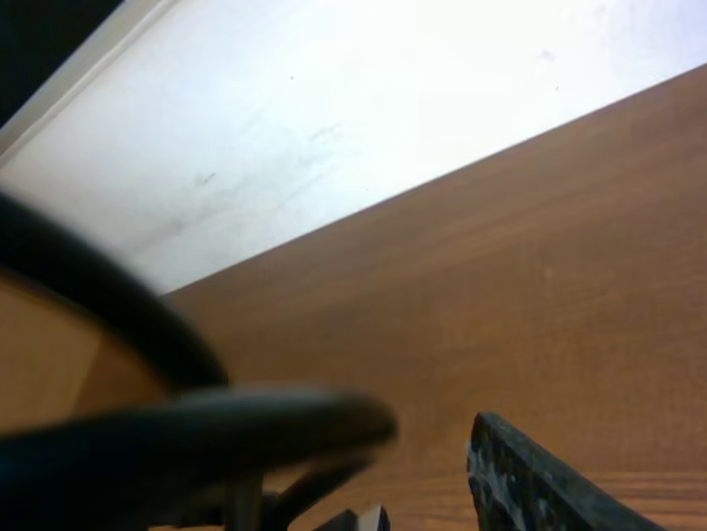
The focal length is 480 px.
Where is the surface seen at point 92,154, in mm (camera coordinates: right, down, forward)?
(-370, -158, 649)

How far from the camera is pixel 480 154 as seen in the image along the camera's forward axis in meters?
0.625

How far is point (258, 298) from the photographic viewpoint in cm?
75.1

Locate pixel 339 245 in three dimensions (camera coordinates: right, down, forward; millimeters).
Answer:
(-21, -29, 703)

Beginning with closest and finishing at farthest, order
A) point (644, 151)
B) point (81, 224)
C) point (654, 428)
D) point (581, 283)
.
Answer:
point (654, 428)
point (581, 283)
point (644, 151)
point (81, 224)

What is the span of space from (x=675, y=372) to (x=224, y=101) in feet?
1.736

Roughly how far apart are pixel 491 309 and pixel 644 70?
0.302m

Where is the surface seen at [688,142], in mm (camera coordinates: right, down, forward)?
(323, -119, 482)

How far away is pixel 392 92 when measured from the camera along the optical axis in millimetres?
557

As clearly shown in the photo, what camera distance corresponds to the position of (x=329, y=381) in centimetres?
57.9

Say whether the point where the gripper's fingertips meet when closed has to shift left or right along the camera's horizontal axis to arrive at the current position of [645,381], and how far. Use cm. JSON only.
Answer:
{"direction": "right", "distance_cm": 23.9}

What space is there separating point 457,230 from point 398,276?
0.090 metres

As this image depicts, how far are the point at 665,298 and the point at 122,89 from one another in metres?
0.612

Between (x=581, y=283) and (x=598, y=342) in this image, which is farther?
(x=581, y=283)

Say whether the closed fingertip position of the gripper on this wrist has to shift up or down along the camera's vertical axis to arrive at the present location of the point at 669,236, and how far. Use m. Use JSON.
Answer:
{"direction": "up", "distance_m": 0.060}

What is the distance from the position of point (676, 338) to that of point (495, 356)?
146 millimetres

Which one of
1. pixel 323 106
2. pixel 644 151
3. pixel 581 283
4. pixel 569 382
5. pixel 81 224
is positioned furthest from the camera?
pixel 81 224

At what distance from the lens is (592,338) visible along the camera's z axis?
1.426 feet

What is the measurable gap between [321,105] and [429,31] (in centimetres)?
14.7

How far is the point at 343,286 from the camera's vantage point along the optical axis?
65.3 centimetres

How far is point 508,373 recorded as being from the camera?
46.1 cm

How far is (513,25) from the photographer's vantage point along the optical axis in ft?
1.610

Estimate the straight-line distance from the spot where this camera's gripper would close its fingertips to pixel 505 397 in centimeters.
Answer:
39.4

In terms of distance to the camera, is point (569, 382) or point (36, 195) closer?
point (569, 382)

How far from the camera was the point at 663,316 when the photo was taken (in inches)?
16.25

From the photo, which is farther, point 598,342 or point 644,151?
point 644,151

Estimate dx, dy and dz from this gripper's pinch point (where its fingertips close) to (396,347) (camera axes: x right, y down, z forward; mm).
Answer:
(56, 58, 454)
